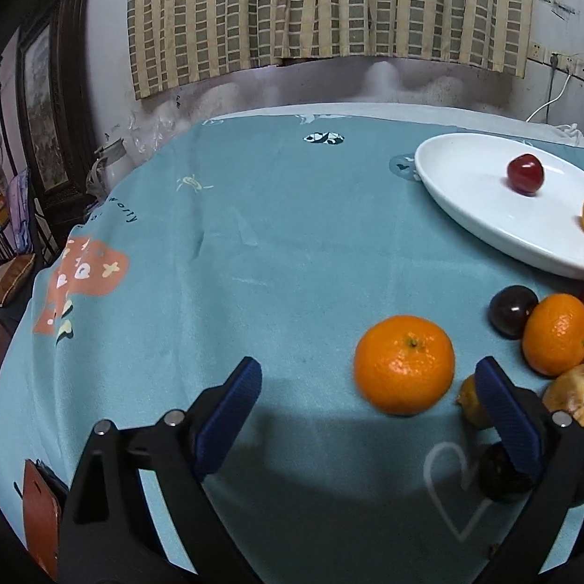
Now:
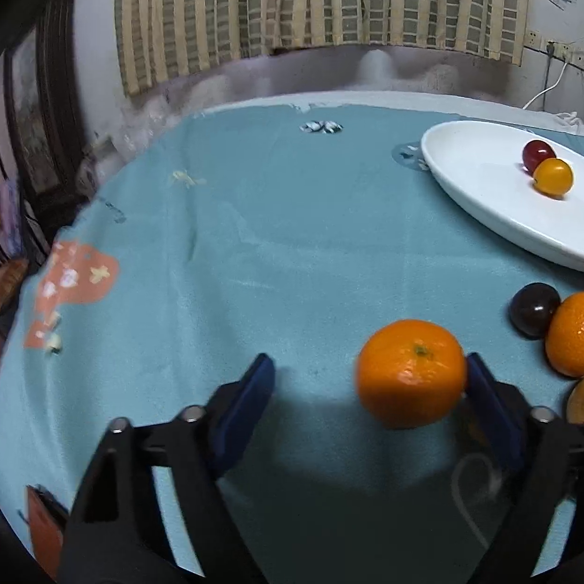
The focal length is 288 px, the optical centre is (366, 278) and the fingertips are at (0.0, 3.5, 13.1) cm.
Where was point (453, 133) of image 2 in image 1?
[448, 145]
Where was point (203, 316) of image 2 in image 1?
[205, 306]
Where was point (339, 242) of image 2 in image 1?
[333, 245]
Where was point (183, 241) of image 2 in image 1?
[188, 239]
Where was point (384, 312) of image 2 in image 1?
[370, 308]
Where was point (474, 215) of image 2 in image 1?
[461, 223]
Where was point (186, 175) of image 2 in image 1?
[195, 180]
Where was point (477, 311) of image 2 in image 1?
[458, 310]
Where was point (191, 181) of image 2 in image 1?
[199, 186]
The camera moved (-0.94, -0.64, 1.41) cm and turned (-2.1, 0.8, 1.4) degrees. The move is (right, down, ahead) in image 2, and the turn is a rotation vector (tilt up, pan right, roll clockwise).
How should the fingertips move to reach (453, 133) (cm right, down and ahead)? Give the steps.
Match in image 1: (448, 145)
Lens distortion: too large to triangulate
Depth by eye ≈ 27.5 cm
Right of the camera ≈ 9.5 cm
Down from the camera ≈ -15.9 cm
From the fingertips = (right, down, depth) - fingertips = (9.5, -15.9, 27.5) - (0.0, 3.5, 13.1) = (9.5, -19.4, 14.4) cm
Between the fingers? no
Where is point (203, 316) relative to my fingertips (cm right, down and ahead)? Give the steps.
Match in image 1: (205, 306)
Lens distortion: large, but it mostly cancels out here
With the camera's turn undone = (205, 306) rotated by (2.1, -0.8, -1.4) degrees = (201, 300)
Disparity in y = 300 - 316 = -16 px
Pixels from centre = 300 - 278 = 22 px
Depth = (focal length · move down - pixels from centre · move ahead) / disparity = (288 · (-0.64) - 22 · 1.41) / (-16) = (-184.32 - 31.02) / (-16) = -215.34 / (-16) = 13.5 cm
Right of the camera ≈ -8.7 cm
Down from the camera ≈ 2.0 cm
From the fingertips = (right, down, depth) - fingertips = (-8.7, 2.0, 13.5) - (0.0, 3.5, 13.1) = (-8.7, -1.5, 0.4) cm
Between the fingers? no
